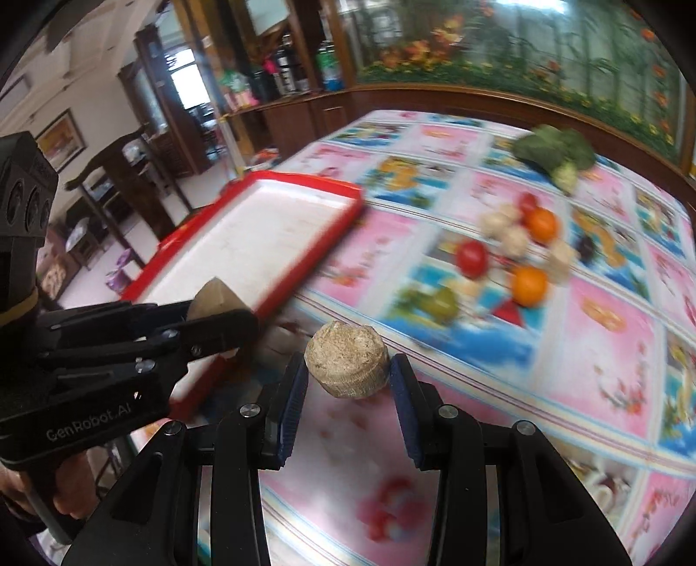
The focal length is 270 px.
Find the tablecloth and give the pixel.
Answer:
(609, 348)

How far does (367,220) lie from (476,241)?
0.127 metres

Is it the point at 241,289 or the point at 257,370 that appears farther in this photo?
the point at 241,289

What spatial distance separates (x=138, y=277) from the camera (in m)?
0.265

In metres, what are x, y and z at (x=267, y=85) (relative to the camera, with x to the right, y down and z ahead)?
(-0.484, -1.276, 1.250)

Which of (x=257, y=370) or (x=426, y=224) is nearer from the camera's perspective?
(x=257, y=370)

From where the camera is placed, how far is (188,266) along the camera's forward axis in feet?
0.974

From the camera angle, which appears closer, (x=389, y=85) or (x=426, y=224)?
(x=426, y=224)

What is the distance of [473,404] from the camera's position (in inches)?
5.83

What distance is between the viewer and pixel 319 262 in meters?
0.260

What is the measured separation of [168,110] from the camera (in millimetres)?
2263

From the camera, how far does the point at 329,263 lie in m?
0.256

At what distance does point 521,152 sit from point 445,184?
0.154 m

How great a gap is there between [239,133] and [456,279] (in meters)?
2.169

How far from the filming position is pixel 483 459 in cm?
5.3

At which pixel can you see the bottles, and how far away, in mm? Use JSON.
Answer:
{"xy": [326, 65], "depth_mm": 1028}

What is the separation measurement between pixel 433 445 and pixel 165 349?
104mm

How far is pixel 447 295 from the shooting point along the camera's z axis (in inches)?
7.06

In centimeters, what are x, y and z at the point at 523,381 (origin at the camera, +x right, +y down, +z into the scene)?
(12.2, 6.2, 14.7)
